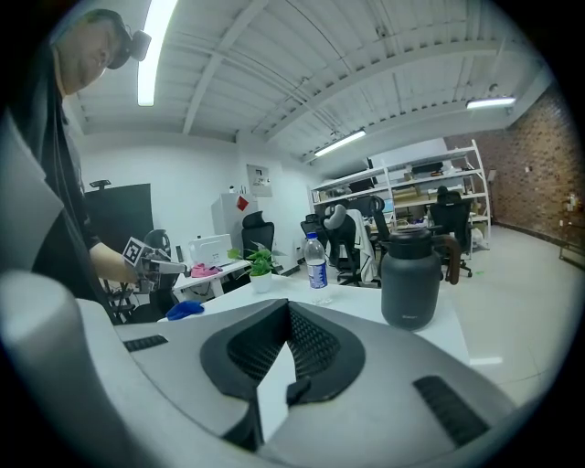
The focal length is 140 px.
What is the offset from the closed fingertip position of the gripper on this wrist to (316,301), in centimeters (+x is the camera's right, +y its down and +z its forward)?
(8.5, 17.5, 30.3)

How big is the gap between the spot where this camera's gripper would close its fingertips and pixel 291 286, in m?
0.52

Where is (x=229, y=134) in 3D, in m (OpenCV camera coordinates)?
(-1.203, -1.840, 2.215)

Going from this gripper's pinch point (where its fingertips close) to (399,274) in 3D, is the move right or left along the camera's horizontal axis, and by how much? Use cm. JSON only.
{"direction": "right", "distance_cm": 21.7}

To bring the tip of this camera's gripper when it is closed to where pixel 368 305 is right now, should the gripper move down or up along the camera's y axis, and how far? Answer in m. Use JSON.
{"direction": "down", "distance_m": 0.169}

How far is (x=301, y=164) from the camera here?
138.05 inches

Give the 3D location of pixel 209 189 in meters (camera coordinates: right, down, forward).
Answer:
(-1.282, -0.630, 1.913)

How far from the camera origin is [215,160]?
6.474ft

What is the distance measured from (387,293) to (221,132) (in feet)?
10.12

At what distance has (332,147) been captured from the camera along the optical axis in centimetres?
251.9

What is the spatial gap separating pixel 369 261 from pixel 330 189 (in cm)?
290.0

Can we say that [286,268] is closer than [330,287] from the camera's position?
No

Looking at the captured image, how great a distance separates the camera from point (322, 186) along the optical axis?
3477 mm

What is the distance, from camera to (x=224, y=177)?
2080 millimetres

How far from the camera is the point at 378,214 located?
3.686 feet

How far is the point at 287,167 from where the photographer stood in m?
3.10

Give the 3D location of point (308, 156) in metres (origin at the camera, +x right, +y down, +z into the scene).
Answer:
(0.436, -1.985, 3.456)

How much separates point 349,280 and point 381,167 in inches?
91.78

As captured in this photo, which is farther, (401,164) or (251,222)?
(401,164)

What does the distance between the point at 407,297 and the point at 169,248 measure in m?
1.50

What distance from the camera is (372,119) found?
2140mm

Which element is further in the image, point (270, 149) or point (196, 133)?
point (270, 149)

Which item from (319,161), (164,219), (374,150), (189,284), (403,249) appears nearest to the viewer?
(403,249)

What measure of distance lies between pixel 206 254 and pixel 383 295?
3.690ft

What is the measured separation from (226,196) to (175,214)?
0.81m

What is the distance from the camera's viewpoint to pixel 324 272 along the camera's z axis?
404 millimetres

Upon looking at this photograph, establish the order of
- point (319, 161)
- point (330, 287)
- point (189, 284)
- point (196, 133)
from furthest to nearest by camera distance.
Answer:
1. point (319, 161)
2. point (196, 133)
3. point (189, 284)
4. point (330, 287)
